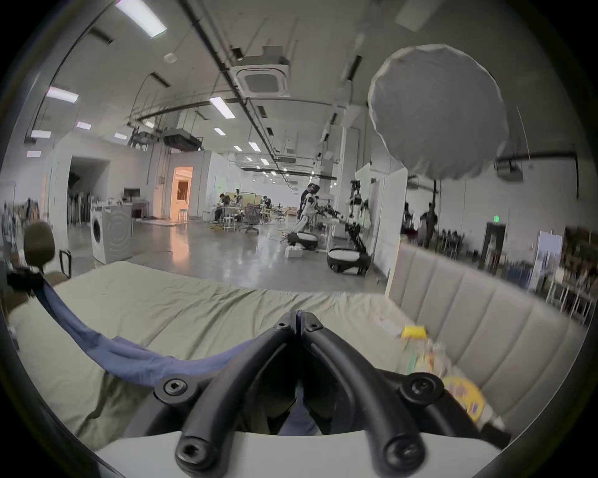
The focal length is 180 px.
Measured in 3D, the distance from pixel (220,186) to pixel (415,316) is 7.83 m.
The scene depth at pixel (311,198) is 3.88 m.
In the real scene, pixel (311,198) and pixel (304,177) are separated by 3.59 m, point to point.
The z-distance from the camera to pixel (304,177) is 7.07 m.
Comparing pixel (230,109) with pixel (415,316), the object at greater depth is pixel (230,109).
The camera sees pixel (375,230) at a depth of 3.35 m.
